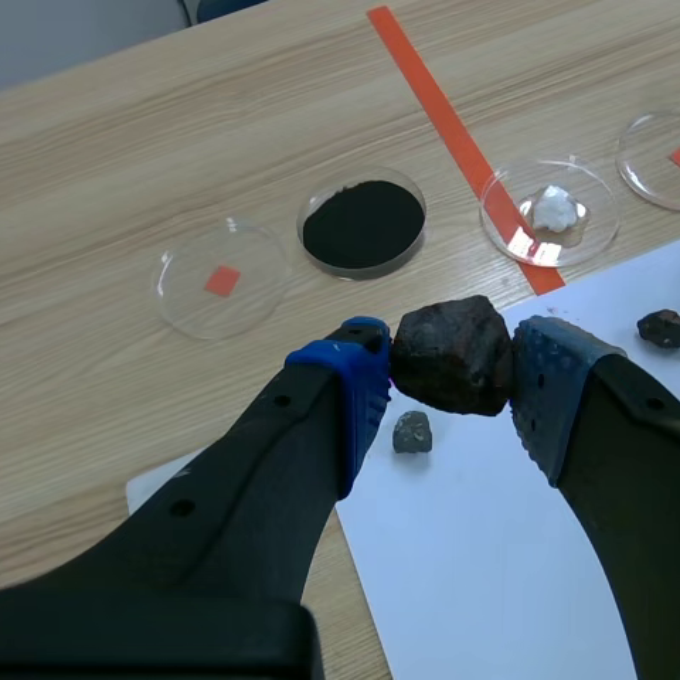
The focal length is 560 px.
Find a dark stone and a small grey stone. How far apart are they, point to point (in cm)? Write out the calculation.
Dark stone: pixel (451, 353), depth ≈ 13.8 cm
Small grey stone: pixel (414, 428), depth ≈ 29.5 cm
Offset across the image ≈ 4.1 cm
Depth offset = 29.5 - 13.8 = 15.7 cm
Distance = √(offset across the image² + depth offset²) = √(4.1² + 15.7²) = 16.2 cm
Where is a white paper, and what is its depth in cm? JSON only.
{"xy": [486, 587], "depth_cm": 27.5}
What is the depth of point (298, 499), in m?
0.103
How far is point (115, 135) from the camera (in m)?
0.448
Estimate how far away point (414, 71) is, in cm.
44.9
